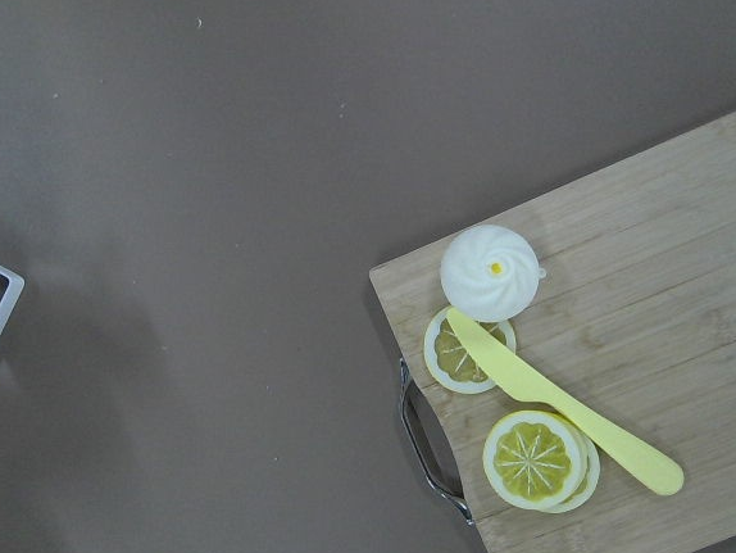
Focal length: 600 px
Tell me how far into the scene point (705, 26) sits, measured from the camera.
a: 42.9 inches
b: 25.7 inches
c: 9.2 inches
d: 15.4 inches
d

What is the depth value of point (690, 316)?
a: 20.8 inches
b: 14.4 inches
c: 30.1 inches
b

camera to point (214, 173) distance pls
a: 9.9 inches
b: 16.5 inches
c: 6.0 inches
b

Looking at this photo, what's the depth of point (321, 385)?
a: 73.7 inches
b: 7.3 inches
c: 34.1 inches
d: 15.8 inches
d

